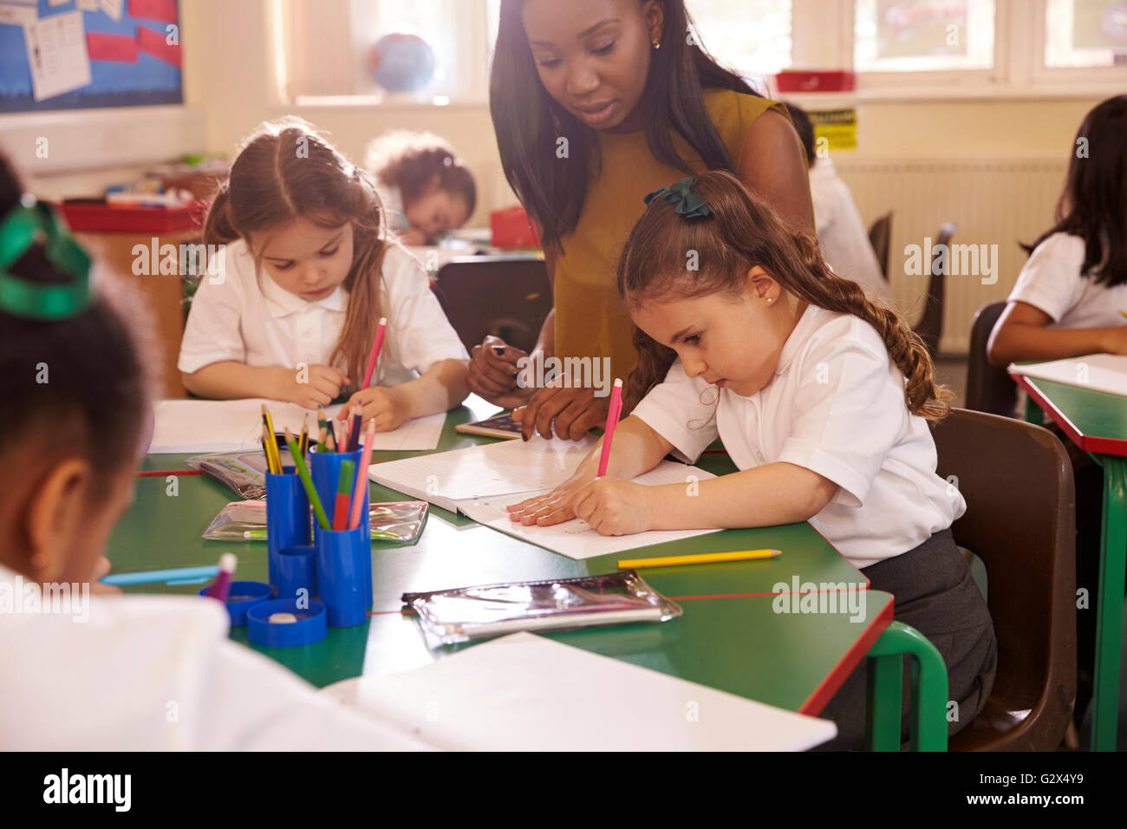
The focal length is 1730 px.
(1) The length of the open notebook near (570, 704) is what? Reply in plain English.
Solution: Somewhere around 0.40 m.
(2) Depth reading at the clear pencil case near (537, 606)? Reply in plain English.
Solution: About 1.53 m from the camera.
(3) Can you tell how far the blue pencil pot near (329, 496) is from the camera? Reply in plain English.
Solution: About 1.56 m from the camera.
(4) Tell me the actual length of the yellow pencil near (699, 558). Reply in plain English.
Solution: 0.16 m, roughly.
(5) Please, the length of the blue pencil pot near (329, 496)? Reply in plain English.
Solution: Around 0.15 m, longest side.
(6) Farther one, the open notebook near (570, 704) or the pink pencil in hand near (368, 379)? Reply in plain English.
Solution: I'd go with the pink pencil in hand.
(7) longest dimension the clear pencil case near (537, 606)
Reply in plain English.
Solution: I'd put the clear pencil case near (537, 606) at 0.23 m.
